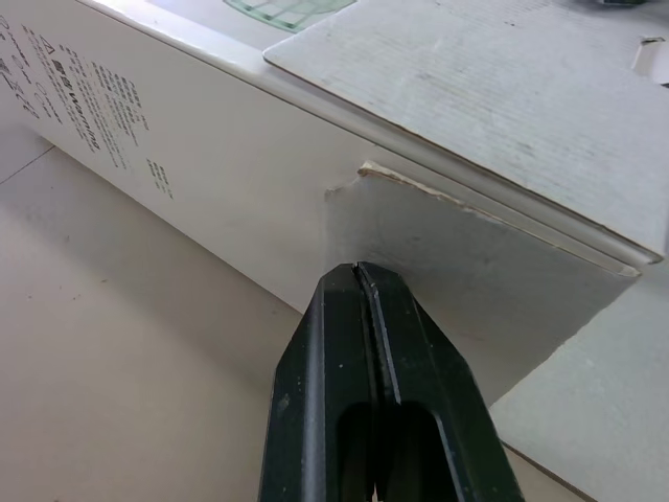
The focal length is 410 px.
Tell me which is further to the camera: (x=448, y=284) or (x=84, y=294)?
(x=84, y=294)

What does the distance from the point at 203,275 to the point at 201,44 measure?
8.4 cm

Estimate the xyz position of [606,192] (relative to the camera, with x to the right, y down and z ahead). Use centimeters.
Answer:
(4.7, -1.1, 7.1)

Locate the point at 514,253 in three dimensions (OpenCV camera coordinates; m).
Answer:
(0.033, 0.000, 0.076)

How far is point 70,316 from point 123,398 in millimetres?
37

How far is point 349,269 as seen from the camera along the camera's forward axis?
0.309 ft

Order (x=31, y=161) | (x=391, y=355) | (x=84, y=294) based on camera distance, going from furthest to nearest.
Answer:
1. (x=31, y=161)
2. (x=84, y=294)
3. (x=391, y=355)

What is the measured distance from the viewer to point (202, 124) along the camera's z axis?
107mm

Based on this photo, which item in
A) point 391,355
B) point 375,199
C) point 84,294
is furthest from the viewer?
point 84,294

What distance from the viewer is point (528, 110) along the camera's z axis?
3.32 inches

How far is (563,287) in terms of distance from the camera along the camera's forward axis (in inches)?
2.94

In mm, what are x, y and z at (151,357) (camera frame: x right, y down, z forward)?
(-59, 32, 130)

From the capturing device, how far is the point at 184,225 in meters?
0.155

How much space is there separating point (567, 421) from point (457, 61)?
0.346ft

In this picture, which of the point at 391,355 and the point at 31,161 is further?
the point at 31,161

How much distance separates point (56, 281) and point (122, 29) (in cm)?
9.1

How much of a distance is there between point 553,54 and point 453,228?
0.193 ft

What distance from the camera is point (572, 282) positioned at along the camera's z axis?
7.3cm

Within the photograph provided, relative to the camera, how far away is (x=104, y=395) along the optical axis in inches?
4.77

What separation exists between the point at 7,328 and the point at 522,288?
0.504ft

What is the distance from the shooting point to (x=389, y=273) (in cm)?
9.1

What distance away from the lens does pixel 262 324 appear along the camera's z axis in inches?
5.56

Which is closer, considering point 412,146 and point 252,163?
point 412,146
